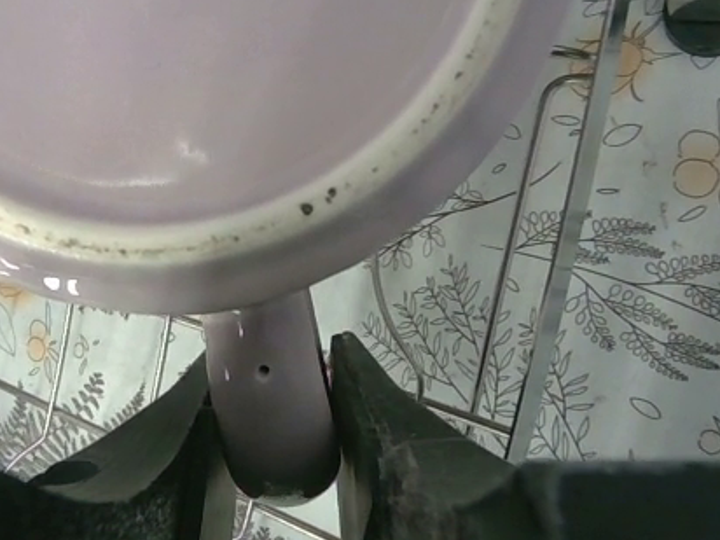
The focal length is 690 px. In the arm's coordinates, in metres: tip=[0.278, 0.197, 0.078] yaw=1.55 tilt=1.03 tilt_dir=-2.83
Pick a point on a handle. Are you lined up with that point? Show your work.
Handle: pixel (270, 390)
Spot straight below the gripper: (402, 334)
Error right in the image ≈ 0.017 m (measured in the arm's xy plane; from this camera angle, the point appears left of the landing spot)
Error up in the image ≈ -0.006 m
Image right, in the arm's axes = (cos(yaw), sin(yaw)) = (cos(1.55), sin(1.55)) = (0.021, 1.000)
Image up, in the arm's axes = (-sin(yaw), cos(yaw)) = (-1.000, 0.021)
Move = error right × image right + error up × image up = 0.017 × (0.021, 1.000) + (-0.006) × (-1.000, 0.021) = (0.006, 0.017) m
New position = tip + move = (0.278, 0.197) + (0.006, 0.017) = (0.284, 0.214) m
Length of the move = √(0.006² + 0.017²) = 0.018 m
Lined up (within 0.02 m)? 0.018 < 0.02, so yes
